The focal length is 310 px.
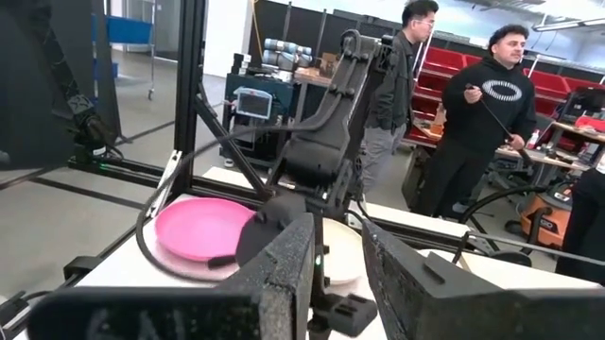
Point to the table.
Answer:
[546,171]

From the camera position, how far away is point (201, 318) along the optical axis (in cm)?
3.7

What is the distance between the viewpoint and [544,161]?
2716 millimetres

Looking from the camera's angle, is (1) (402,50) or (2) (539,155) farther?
(2) (539,155)

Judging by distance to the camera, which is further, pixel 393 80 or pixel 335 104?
pixel 393 80

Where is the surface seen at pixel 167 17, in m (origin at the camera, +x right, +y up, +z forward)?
(-2.138, 2.433, 4.781)

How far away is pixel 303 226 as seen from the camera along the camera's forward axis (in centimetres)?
9.4

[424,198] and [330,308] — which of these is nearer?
[330,308]

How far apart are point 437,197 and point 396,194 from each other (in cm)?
78.1

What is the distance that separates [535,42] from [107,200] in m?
5.316

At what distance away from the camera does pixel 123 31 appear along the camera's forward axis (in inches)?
148.77

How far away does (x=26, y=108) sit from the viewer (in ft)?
6.990

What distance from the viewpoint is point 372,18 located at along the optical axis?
4.259 meters

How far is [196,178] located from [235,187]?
0.098 meters

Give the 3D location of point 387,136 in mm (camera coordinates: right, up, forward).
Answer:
(572, 246, 2112)

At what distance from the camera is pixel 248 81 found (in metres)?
2.624

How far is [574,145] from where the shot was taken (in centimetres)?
336.7

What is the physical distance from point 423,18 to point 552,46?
131.53 inches
